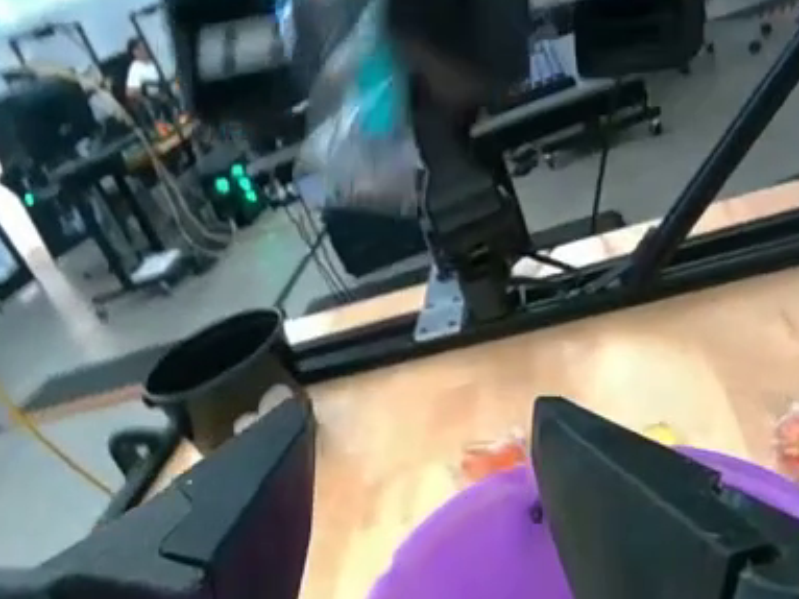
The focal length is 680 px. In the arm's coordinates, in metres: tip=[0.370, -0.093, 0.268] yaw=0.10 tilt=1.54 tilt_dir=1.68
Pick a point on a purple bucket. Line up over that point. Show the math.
Purple bucket: pixel (528, 587)
Where the gripper would land: below the picture
Offset right in the picture: about -0.003 m
Offset up in the picture: about 0.154 m
Picture right, in the arm's axes = (cos(yaw), sin(yaw)) = (cos(0.10), sin(0.10)) = (0.995, 0.100)
Picture up, in the arm's axes = (-sin(yaw), cos(yaw)) = (-0.100, 0.995)
Move = offset right * picture right + offset up * picture up = -0.003 * (0.995, 0.100) + 0.154 * (-0.100, 0.995) = (-0.018, 0.153) m
Target = tip + move = (0.370, -0.093) + (-0.018, 0.153) = (0.352, 0.060) m
Length of the move = sqrt((-0.018)^2 + 0.153^2) = 0.154 m
Already lined up (within 0.02 m)? 0.154 >= 0.02, so no
